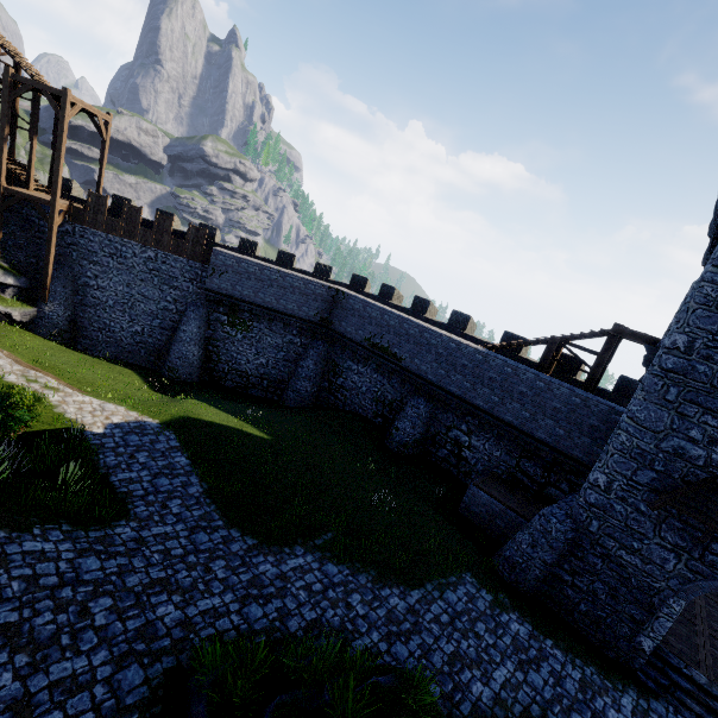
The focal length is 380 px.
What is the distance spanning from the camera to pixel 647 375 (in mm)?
12147

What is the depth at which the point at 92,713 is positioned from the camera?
642 cm

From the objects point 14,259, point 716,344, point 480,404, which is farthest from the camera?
point 14,259

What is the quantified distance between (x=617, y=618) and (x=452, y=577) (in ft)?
17.1

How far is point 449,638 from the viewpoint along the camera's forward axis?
1062 centimetres

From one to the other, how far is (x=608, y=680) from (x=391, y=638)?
22.1 ft

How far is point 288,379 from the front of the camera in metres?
26.6

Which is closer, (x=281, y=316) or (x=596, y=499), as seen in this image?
(x=596, y=499)

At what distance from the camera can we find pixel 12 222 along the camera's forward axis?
22.6 meters

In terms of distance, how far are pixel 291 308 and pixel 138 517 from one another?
16.1m

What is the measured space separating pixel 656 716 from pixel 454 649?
5.96 m

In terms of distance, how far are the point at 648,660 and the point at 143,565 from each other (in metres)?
15.4

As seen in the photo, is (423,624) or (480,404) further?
(480,404)

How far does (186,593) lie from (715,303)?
52.8 feet

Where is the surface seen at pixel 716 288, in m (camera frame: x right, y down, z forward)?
(10.17, -2.02, 10.97)

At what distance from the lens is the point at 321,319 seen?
82.0 feet

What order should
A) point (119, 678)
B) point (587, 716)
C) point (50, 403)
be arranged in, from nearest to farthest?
point (119, 678)
point (587, 716)
point (50, 403)

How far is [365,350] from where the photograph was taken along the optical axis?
76.1 ft

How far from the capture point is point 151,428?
15.1 metres

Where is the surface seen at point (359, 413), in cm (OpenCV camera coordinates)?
(3, 339, 2390)

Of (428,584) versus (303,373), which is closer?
(428,584)

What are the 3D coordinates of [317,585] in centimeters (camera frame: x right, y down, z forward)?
(-116, 639, 1071)

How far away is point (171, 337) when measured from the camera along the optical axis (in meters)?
25.2
